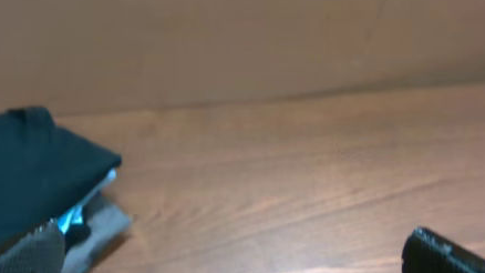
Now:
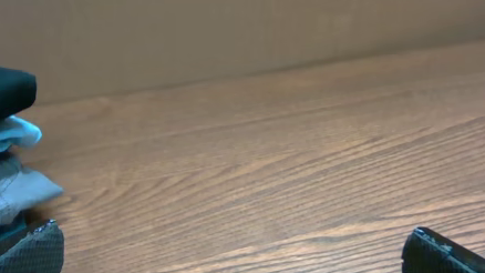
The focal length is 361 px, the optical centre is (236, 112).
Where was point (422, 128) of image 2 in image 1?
[394, 184]
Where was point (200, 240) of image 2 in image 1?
[222, 266]
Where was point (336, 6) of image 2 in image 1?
[351, 54]
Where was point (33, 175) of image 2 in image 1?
[113, 211]
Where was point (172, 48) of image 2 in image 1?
[208, 79]
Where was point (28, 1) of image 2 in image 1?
[97, 45]
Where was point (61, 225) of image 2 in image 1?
[129, 240]
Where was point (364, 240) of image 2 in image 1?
out of view
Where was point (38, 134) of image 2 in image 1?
[113, 176]
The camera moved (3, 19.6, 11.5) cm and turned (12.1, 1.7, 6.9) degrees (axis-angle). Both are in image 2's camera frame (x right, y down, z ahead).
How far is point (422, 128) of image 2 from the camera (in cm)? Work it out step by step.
Match in image 1: (394, 184)
Lens distortion: small
Corrected for the turn = (394, 184) rotated by (-12.1, -1.7, -6.9) degrees = (403, 246)
Parallax in y = 246 - 128 = 118 px
Pixels from centre = 246 - 112 = 134 px
Depth = (focal length * move down - pixels from centre * move ahead) / parallax = (361 * 19.6 - 134 * 11.5) / 118 = (7075.6 - 1541) / 118 = 5534.6 / 118 = 46.9 cm
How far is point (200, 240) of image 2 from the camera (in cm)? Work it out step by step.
Match in image 1: (222, 266)
Lens distortion: small
Corrected for the turn = (222, 266) rotated by (-12.1, -1.7, -6.9) degrees = (235, 368)
Parallax in y = 368 - 240 = 128 px
Pixels from centre = 368 - 112 = 256 px
Depth = (focal length * move down - pixels from centre * move ahead) / parallax = (361 * 19.6 - 256 * 11.5) / 128 = (7075.6 - 2944) / 128 = 4131.6 / 128 = 32.3 cm
